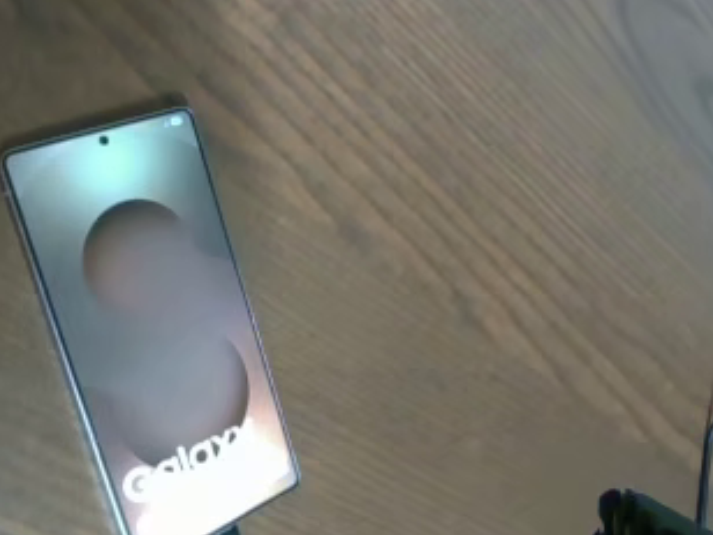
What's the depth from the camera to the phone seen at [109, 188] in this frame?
27.4 cm
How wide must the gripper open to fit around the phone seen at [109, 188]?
7.6 cm
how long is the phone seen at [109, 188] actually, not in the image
16.0 cm
